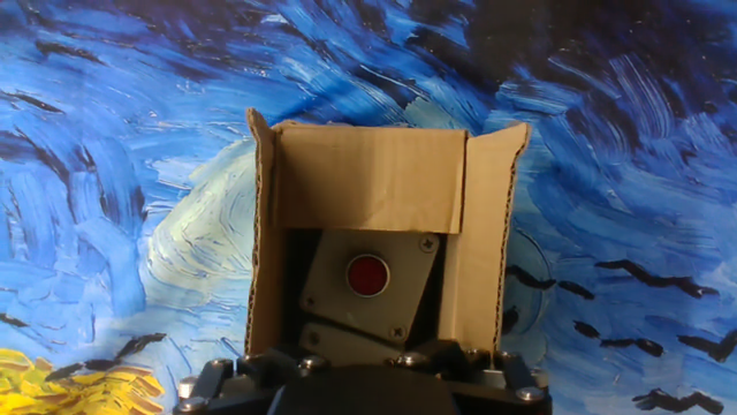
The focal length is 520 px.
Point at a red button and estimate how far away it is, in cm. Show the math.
Pixel: (366, 266)
Edges: (347, 276), (388, 276)
Size in pixels = 388 − 347 = 41 px
True size ≈ 2.6 cm
Distance from the camera = focal length × true size ÷ size in pixels = 520 × 2.6 ÷ 41 = 33.0 cm
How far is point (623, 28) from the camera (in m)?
0.41
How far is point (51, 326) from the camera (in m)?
0.41
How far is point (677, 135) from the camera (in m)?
0.41
